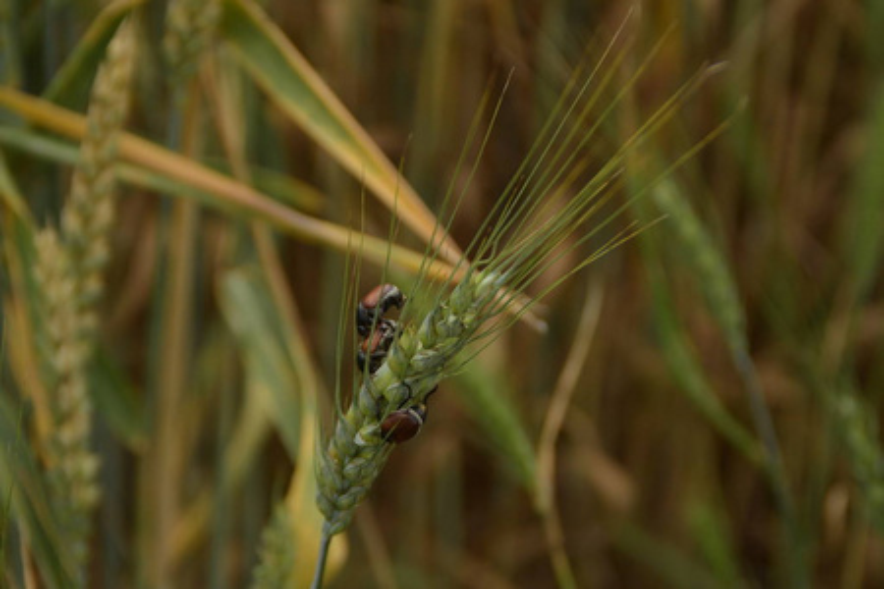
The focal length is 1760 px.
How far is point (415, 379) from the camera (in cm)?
36.3
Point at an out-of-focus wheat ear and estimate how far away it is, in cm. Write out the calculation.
Location: (97, 173)
Endpoints: (85, 334), (120, 24)
Apparent size = √((120 − 85)² + (334 − 24)²) = 312 px
Physical size ≈ 8.4 cm
Distance from the camera = focal length × physical size / apparent size = 1760 × 8.4 / 312 = 47.4 cm
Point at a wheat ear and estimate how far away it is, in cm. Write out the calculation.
Location: (397, 393)
Endpoints: (319, 507), (486, 271)
Apparent size = √((486 − 319)² + (507 − 271)²) = 289 px
Physical size ≈ 6.0 cm
Distance from the camera = focal length × physical size / apparent size = 1760 × 6.0 / 289 = 36.5 cm
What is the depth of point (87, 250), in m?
0.463
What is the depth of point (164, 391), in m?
0.603
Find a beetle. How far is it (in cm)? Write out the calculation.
Location: (376, 346)
Endpoints: (360, 370), (391, 321)
Apparent size = √((391 − 360)² + (370 − 321)²) = 58 px
Physical size ≈ 1.3 cm
Distance from the camera = focal length × physical size / apparent size = 1760 × 1.3 / 58 = 39.4 cm
